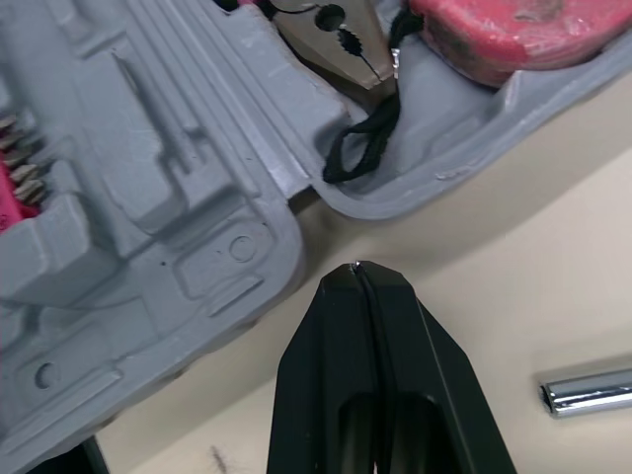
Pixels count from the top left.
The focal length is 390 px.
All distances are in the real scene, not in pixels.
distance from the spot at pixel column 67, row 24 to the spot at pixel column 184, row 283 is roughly 4.6 inches
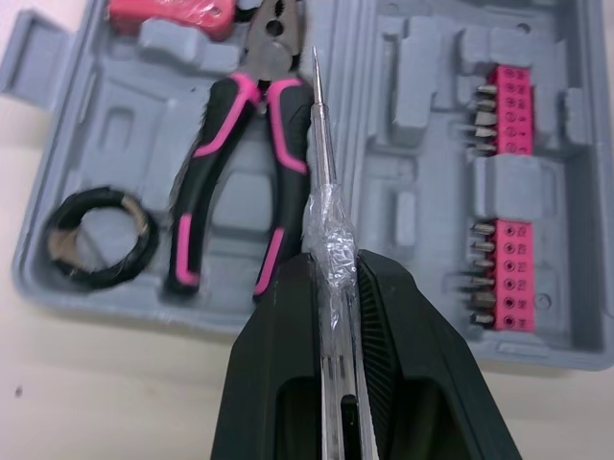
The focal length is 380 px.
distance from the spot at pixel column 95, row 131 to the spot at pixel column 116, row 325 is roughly 3.5 inches
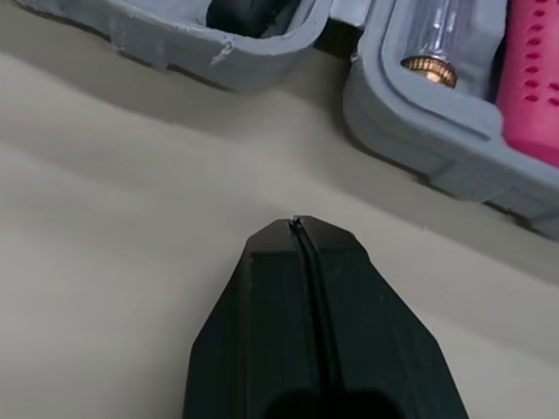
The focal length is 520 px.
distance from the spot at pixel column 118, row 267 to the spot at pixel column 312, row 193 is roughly 1.7 inches
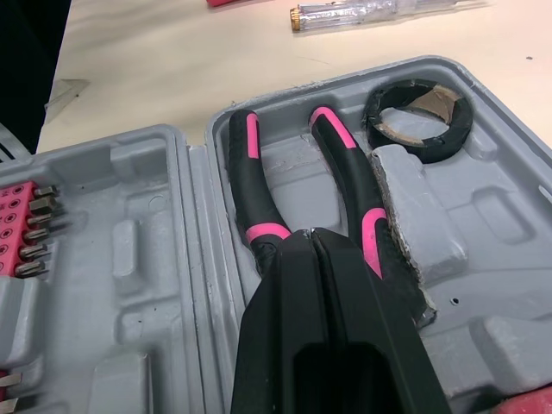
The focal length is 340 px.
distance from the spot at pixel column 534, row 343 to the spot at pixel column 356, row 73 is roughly 4.7 inches
